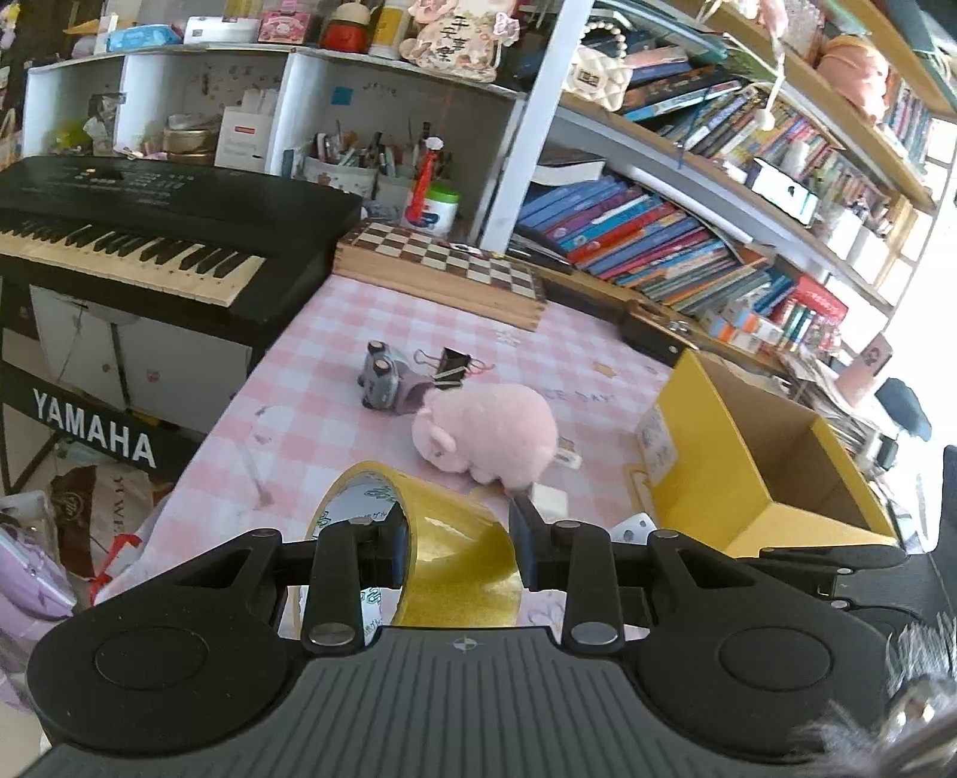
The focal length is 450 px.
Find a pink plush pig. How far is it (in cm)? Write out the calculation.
Pixel: (488, 433)
Opposite edges: (416, 413), (558, 448)
Size in the image = √((558 - 416)² + (448 - 413)²) = 146 px
True size ≈ 10.9 cm
Depth = focal length × true size / size in the image = 450 × 10.9 / 146 = 33.6 cm
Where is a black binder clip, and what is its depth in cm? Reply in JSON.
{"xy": [452, 368], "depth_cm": 41.2}
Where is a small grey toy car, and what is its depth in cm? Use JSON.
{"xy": [383, 380], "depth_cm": 36.1}
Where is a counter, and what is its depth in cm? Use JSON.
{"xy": [335, 371], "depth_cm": 40.4}
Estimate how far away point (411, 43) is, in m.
0.482
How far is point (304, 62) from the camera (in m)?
0.578
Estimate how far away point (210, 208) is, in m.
0.530
